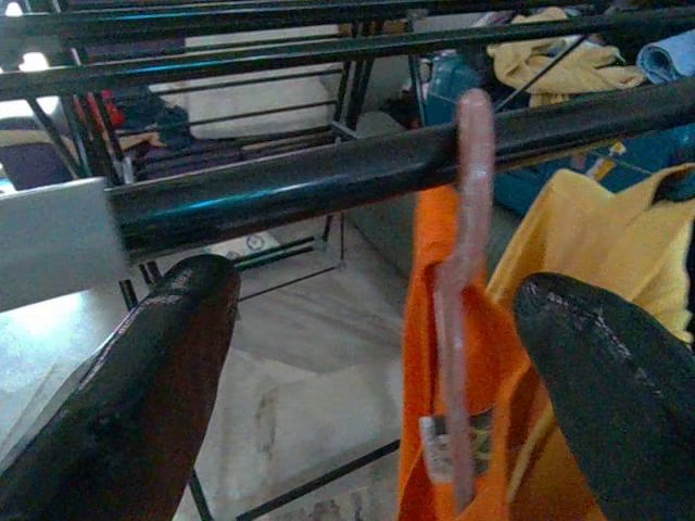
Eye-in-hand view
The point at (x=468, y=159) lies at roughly 11 centimetres from the camera.
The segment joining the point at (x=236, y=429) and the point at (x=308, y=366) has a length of 22 centimetres.
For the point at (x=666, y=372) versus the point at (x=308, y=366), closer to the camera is the point at (x=666, y=372).
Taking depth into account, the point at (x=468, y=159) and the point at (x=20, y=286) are 10 centimetres apart.
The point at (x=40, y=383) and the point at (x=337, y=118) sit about 94 centimetres from each other.
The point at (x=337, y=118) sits 104 centimetres from the camera.
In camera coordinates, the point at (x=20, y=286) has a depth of 8 centimetres.
